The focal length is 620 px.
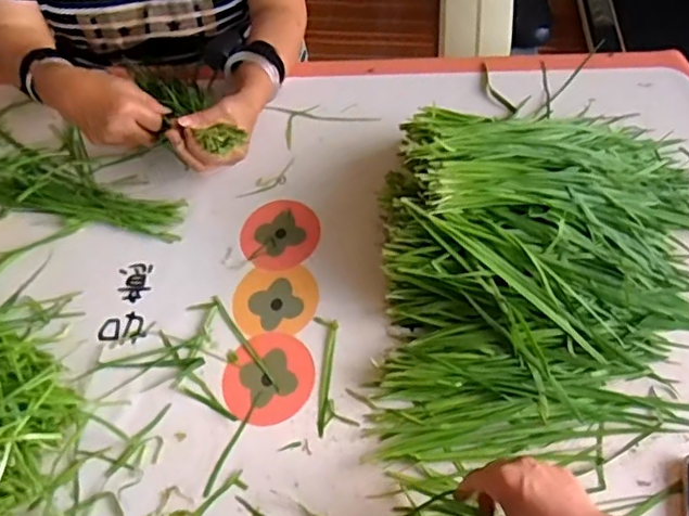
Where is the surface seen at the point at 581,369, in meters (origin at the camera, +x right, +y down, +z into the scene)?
(0.242, 0.114, 0.616)

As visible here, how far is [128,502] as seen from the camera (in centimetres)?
60.6

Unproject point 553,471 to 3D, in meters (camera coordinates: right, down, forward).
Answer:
(0.165, 0.168, 0.476)

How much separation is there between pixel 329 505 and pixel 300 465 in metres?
0.05

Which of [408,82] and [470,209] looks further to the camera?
[408,82]

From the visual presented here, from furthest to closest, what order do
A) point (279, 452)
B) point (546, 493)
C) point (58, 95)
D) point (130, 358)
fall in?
1. point (58, 95)
2. point (130, 358)
3. point (279, 452)
4. point (546, 493)

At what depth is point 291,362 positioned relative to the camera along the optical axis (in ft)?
2.19

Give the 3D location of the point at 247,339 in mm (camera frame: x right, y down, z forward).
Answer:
(-105, 90, 685)

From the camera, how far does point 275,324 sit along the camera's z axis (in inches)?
27.25

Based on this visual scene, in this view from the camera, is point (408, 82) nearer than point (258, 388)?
No

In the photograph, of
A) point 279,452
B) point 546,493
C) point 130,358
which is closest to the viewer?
point 546,493

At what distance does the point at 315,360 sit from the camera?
0.67 metres

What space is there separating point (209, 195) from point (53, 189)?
0.20m

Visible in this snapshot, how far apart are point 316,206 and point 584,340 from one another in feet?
1.17

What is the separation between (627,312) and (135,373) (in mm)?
531

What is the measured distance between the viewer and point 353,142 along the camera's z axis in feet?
2.71

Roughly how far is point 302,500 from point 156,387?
0.20m

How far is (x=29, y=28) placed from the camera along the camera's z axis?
88.6 cm

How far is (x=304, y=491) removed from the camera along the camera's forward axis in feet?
1.95

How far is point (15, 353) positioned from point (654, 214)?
0.71 m

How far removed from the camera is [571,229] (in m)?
0.64

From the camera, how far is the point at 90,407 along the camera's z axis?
0.62m

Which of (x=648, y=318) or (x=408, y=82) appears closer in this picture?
(x=648, y=318)
